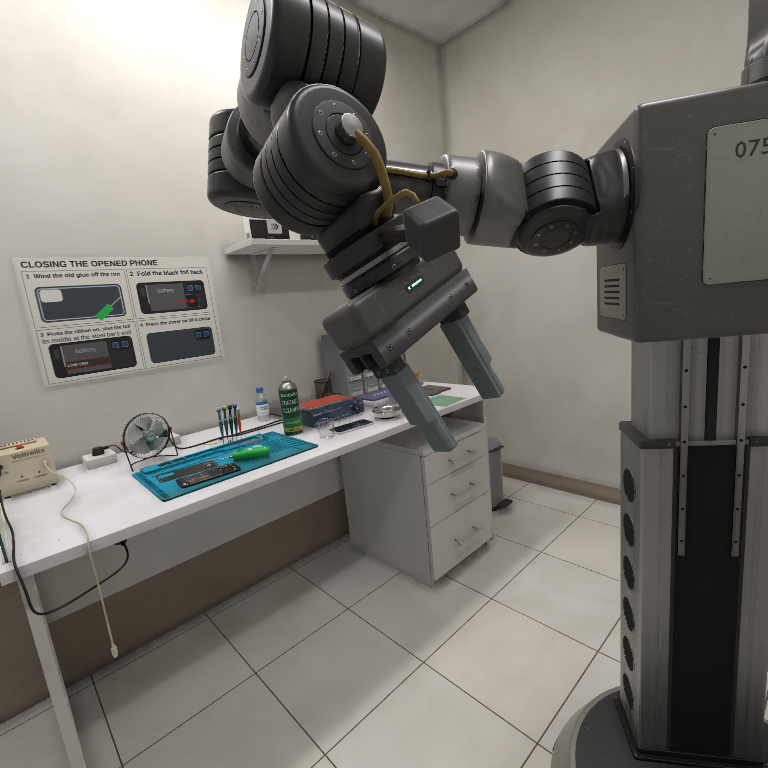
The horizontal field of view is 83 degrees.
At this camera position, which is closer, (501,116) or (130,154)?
(130,154)

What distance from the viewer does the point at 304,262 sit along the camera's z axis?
2013 millimetres

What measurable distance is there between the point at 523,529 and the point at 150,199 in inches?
84.66

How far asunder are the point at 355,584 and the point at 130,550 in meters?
0.886

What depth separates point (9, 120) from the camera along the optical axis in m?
1.293

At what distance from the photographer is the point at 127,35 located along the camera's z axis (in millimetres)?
1481

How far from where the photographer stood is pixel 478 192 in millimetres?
521

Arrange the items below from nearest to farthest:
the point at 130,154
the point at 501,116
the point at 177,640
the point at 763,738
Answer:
the point at 763,738
the point at 130,154
the point at 177,640
the point at 501,116

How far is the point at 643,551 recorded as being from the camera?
77.4 centimetres

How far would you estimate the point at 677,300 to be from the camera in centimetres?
51.2

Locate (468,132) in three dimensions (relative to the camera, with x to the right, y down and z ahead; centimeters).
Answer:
(48.7, -145.0, 250.8)

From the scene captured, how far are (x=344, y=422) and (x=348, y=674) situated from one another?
831mm

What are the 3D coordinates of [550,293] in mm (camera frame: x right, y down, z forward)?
(899, -488, 2349)

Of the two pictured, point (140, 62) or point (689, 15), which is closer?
point (140, 62)

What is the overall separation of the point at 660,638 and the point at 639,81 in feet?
7.080

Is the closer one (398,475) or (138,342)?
(138,342)

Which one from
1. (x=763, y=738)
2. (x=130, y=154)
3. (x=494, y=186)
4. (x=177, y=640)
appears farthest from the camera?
(x=177, y=640)

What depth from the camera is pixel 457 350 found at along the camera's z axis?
361 mm

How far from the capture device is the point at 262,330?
6.210 feet

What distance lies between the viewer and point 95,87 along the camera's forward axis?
1430 millimetres

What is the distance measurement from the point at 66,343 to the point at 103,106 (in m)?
0.799

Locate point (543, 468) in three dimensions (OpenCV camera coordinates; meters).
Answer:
(0.950, 0.503, 2.593)

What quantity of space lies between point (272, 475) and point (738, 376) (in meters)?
1.037
